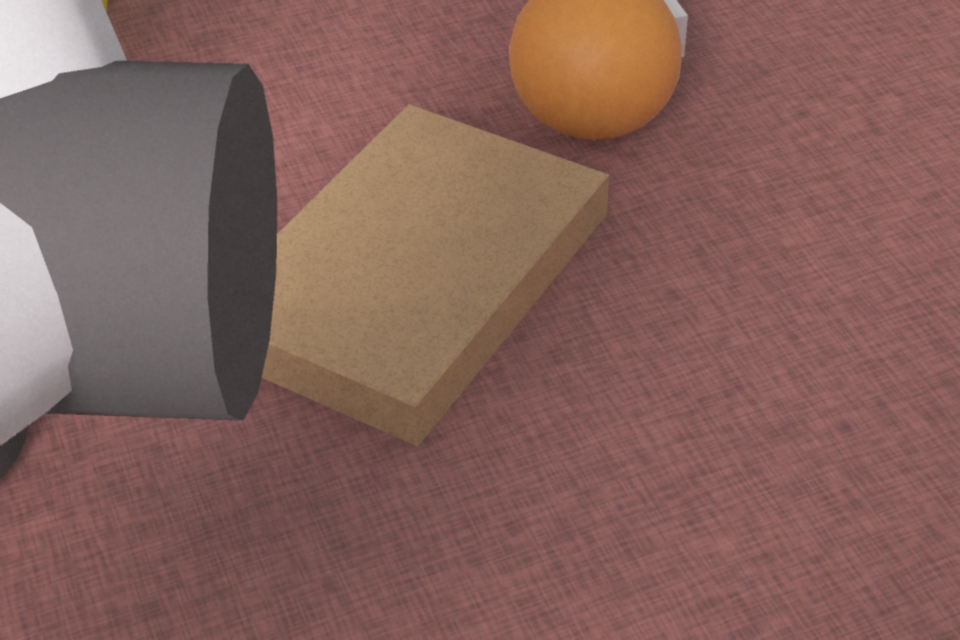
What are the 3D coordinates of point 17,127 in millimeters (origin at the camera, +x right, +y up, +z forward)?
(-77, 32, 275)

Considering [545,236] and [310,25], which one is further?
[310,25]

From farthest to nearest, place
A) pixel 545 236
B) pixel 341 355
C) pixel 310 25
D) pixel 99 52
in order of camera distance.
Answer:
1. pixel 310 25
2. pixel 545 236
3. pixel 341 355
4. pixel 99 52

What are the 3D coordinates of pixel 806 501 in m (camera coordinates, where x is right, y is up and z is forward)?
(0.109, -0.061, 0.556)

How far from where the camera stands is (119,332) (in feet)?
0.90

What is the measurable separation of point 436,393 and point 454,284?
4.9cm

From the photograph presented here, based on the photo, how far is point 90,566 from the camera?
0.54 metres

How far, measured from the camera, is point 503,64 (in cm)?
73.6

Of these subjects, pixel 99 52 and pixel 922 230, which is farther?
pixel 922 230

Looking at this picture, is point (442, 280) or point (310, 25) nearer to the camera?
point (442, 280)

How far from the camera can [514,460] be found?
57.0 centimetres

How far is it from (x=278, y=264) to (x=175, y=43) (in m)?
0.19

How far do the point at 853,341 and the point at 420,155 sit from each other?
0.18 m

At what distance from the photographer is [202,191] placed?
26.9 cm

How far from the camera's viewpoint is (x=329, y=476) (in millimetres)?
566

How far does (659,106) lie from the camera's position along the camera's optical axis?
675 mm

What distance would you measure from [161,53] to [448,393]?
0.26m

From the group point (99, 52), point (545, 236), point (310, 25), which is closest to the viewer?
point (99, 52)

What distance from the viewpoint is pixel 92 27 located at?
29.5 cm

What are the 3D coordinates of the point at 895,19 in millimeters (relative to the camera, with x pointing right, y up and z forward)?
(190, 137, 757)

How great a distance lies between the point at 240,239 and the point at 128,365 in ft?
0.11

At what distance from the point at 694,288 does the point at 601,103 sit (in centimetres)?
8.6

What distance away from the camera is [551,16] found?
65.7cm
